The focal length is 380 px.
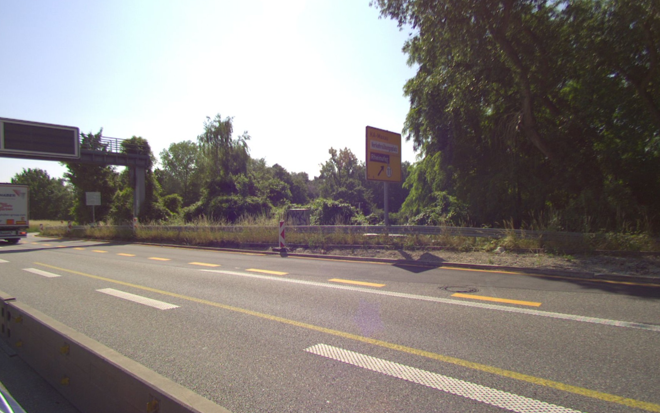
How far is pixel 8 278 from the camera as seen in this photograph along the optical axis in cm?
978

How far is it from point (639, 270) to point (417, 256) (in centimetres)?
564

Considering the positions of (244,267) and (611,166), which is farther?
(611,166)

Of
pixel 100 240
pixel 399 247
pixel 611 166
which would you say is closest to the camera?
pixel 399 247

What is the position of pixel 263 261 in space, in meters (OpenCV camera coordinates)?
(-2.26, 1.82, 12.93)

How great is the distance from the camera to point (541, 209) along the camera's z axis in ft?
60.0

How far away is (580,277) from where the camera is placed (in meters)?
8.78

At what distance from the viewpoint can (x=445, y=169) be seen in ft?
70.4

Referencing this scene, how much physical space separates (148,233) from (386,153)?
16.0m

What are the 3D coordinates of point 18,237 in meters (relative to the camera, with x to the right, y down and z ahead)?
(-21.00, 2.01, 24.95)

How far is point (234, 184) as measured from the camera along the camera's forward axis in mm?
29228

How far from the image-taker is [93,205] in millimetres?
29179

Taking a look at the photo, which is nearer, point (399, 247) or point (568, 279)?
point (568, 279)

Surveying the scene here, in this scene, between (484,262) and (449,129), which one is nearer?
(484,262)

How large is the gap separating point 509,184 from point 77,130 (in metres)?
25.8

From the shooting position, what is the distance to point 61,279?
31.3 feet

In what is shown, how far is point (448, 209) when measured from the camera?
17.9 m

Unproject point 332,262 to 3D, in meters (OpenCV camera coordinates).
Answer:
(0.06, 1.77, 12.58)

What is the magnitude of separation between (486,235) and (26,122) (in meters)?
25.8

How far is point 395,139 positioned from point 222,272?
8.39 meters

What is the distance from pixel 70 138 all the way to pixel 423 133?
2309 centimetres

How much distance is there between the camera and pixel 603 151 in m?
16.7

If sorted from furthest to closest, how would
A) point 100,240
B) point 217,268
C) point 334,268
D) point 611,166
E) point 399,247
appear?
point 100,240
point 611,166
point 399,247
point 217,268
point 334,268
